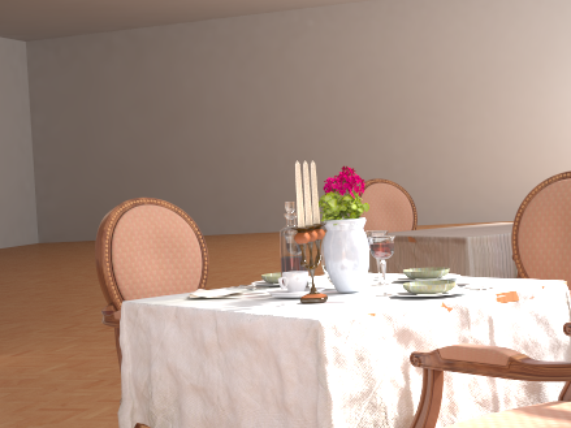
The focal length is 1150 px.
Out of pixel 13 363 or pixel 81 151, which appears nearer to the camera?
pixel 13 363

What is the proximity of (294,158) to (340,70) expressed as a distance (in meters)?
1.77

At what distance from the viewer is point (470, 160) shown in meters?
20.0

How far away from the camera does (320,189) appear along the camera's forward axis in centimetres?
2083

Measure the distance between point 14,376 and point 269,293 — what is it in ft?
12.2

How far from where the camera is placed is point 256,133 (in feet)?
69.3

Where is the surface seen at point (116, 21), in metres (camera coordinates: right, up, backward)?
(-3.06, 3.49, -20.64)

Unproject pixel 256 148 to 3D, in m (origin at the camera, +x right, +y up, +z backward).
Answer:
(-0.53, 1.20, -21.15)

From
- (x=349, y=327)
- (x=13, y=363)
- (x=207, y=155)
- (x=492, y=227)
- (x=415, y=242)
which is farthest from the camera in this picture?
(x=207, y=155)

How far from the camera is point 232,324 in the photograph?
253 centimetres

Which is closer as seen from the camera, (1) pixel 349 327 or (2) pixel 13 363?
(1) pixel 349 327

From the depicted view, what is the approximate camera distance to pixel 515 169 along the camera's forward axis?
19.8 meters

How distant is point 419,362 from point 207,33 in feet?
63.8

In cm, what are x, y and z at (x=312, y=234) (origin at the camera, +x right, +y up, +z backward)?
(6, -5, -260)

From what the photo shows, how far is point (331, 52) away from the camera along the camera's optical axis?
813 inches

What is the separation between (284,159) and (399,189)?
14951 millimetres

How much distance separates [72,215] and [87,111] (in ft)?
6.75

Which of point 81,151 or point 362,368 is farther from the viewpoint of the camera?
point 81,151

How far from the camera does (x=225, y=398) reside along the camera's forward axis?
2.57 metres

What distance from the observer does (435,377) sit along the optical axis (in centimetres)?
229

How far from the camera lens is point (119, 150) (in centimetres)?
2198

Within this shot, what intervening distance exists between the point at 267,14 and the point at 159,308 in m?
18.6

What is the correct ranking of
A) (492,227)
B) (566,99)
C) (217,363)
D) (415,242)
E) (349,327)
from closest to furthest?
(349,327)
(217,363)
(415,242)
(492,227)
(566,99)
